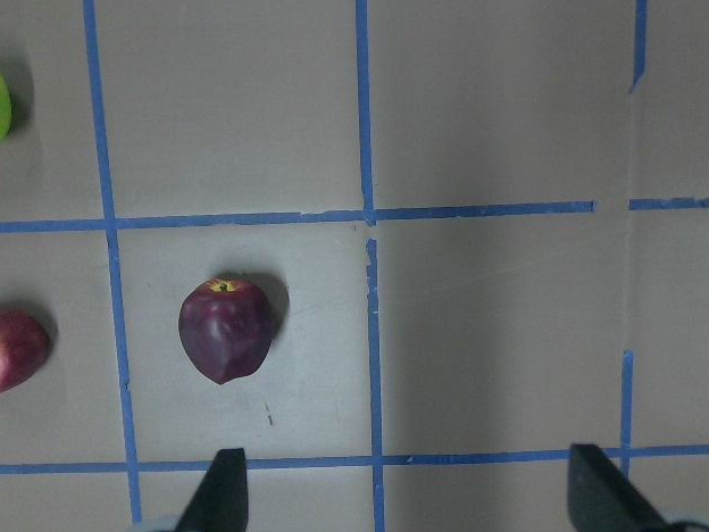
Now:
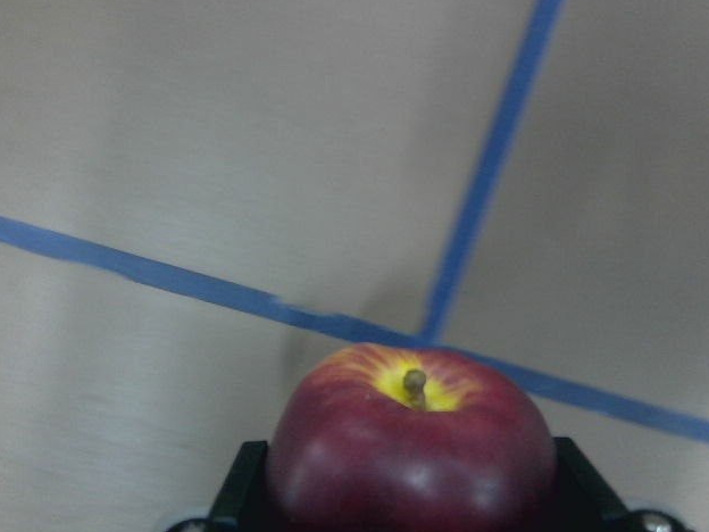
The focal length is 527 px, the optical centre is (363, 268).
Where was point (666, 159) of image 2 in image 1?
[444, 97]
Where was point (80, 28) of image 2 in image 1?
[190, 133]
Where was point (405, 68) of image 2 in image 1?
[319, 101]
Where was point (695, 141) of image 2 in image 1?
[455, 84]
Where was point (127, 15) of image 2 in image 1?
[206, 121]
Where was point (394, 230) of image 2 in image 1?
[338, 168]
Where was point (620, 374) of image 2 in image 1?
[462, 198]
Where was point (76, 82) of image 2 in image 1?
[195, 154]
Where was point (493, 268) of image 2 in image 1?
[386, 170]
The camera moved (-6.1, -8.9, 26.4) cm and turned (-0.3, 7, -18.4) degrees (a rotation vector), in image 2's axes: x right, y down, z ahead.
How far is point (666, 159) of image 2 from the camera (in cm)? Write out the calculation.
Same point in image 1: (444, 97)
Lens distortion: small
Corrected for the turn = (444, 97) rotated by (0.3, -7, 18.4) degrees = (429, 121)
Parallax in x = 429 - 666 = -237 px
Pixels from centre = 429 - 363 = 66 px
Depth = (focal length * move right - pixels from centre * move ahead) / parallax = (527 * (-6.1) - 66 * 26.4) / (-237) = (-3214.7 - 1742.4) / (-237) = -4957.1 / (-237) = 20.9 cm
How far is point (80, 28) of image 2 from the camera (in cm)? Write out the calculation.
Same point in image 1: (190, 133)
Lens distortion: small
Corrected for the turn = (190, 133) rotated by (0.3, -7, 18.4) degrees = (172, 64)
Parallax in x = 172 - 80 = 92 px
Pixels from centre = 172 - 363 = -191 px
Depth = (focal length * move right - pixels from centre * move ahead) / parallax = (527 * (-6.1) - (-191) * 26.4) / 92 = (-3214.7 - (-5042.4)) / 92 = 1827.7 / 92 = 19.9 cm
